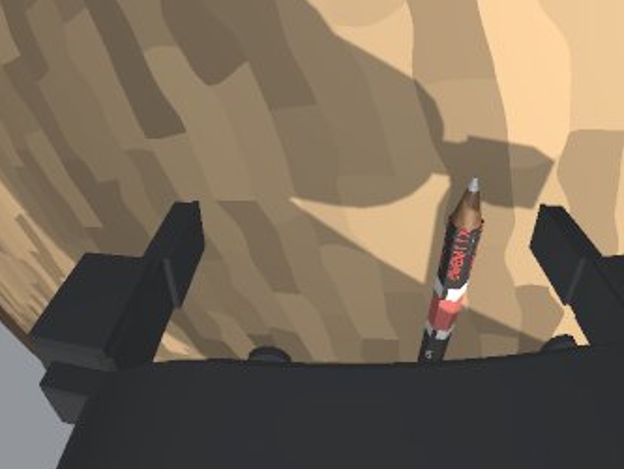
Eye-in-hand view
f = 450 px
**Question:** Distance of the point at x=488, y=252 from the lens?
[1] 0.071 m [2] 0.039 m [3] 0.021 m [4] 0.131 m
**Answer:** 4

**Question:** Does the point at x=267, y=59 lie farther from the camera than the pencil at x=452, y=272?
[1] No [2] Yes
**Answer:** 1

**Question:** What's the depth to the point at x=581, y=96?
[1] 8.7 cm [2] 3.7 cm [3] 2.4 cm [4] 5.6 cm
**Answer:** 1

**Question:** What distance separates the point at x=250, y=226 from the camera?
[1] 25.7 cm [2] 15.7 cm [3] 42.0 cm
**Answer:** 2

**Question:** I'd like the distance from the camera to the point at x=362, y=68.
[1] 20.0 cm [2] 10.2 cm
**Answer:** 2

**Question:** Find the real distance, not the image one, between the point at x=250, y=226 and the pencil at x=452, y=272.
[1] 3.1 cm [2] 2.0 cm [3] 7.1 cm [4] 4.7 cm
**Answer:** 3

